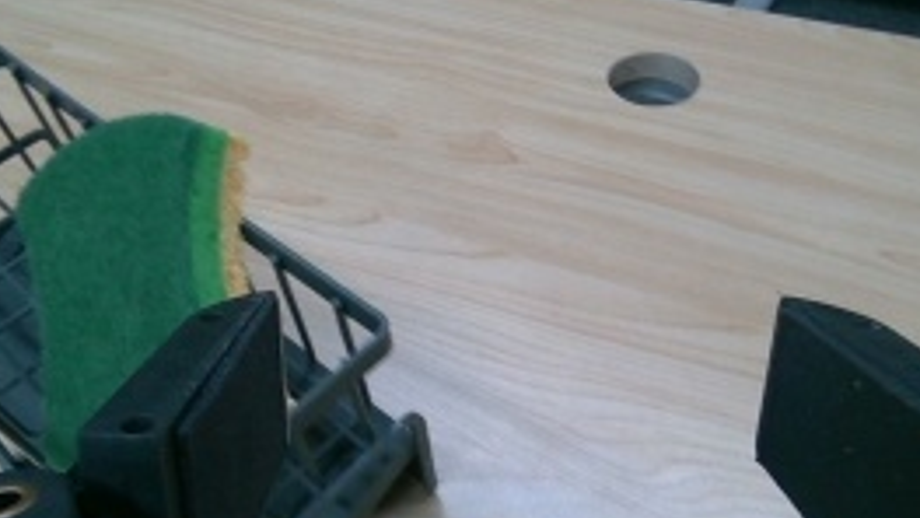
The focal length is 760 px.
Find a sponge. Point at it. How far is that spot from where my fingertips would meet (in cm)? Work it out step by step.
Where the fingertips would meet: at (520, 376), depth ≈ 11.2 cm
Sponge: at (117, 267), depth ≈ 20.8 cm
Ahead = object depth − fingertip depth = 20.8 − 11.2 = 9.6 cm
Right of the fingertips ≈ -10.3 cm
Down from the fingertips ≈ -2.3 cm
Straight-line distance = √(ahead² + right² + down²) = √(9.6² + (-10.3)² + (-2.3)²) = 14.3 cm
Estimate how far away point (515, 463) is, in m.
0.282
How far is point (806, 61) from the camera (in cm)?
41.8
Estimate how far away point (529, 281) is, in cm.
33.5
